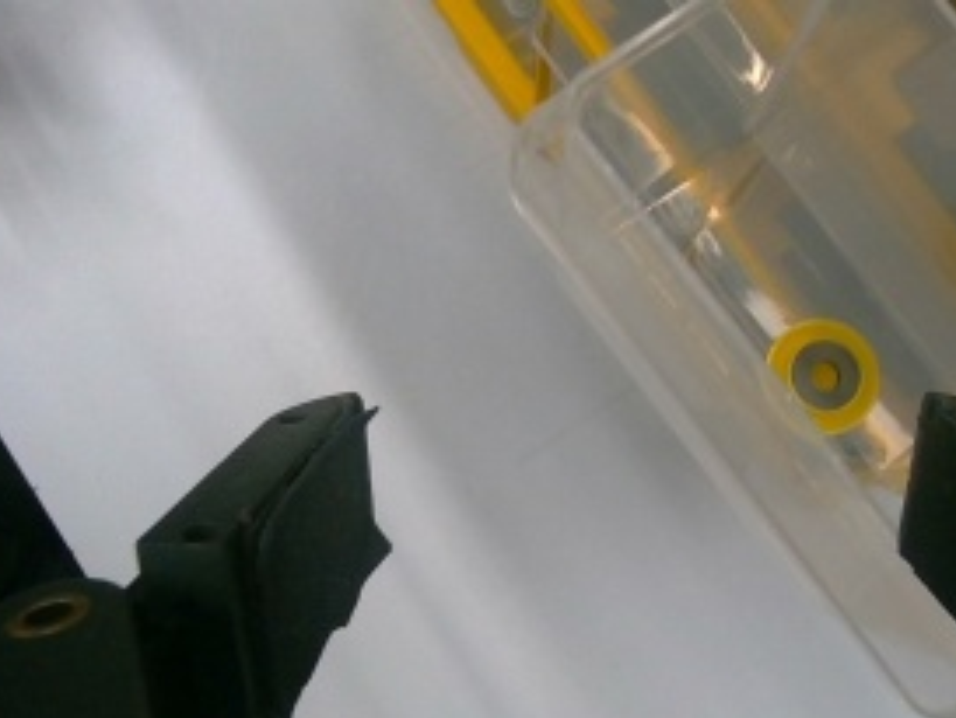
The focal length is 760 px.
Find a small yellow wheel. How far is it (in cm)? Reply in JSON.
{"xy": [821, 359], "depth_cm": 19.3}
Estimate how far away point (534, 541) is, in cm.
40.0
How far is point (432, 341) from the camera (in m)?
0.409
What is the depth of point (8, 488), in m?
0.436
